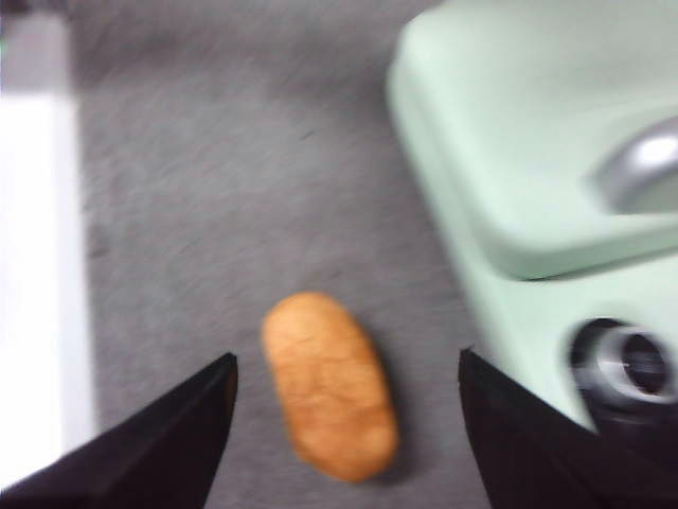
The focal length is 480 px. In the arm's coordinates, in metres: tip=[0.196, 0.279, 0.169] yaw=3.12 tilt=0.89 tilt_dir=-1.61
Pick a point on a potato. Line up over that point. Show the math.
Potato: pixel (328, 373)
Spot straight below the gripper: (340, 434)
Offset right in the image ≈ -0.007 m
Offset up in the image ≈ 0.026 m
Image right, in the arm's axes = (cos(yaw), sin(yaw)) = (cos(3.12), sin(3.12)) = (-1.000, 0.022)
Image up, in the arm's axes = (-sin(yaw), cos(yaw)) = (-0.022, -1.000)
Move = offset right × image right + offset up × image up = -0.007 × (-1.000, 0.022) + 0.026 × (-0.022, -1.000) = (0.006, -0.026) m
New position = tip + move = (0.196, 0.279) + (0.006, -0.026) = (0.202, 0.253) m
Length of the move = √(0.006² + (-0.026)²) = 0.027 m
Lined up to begin with (within 0.02 m)? 0.027 ≥ 0.02, so no
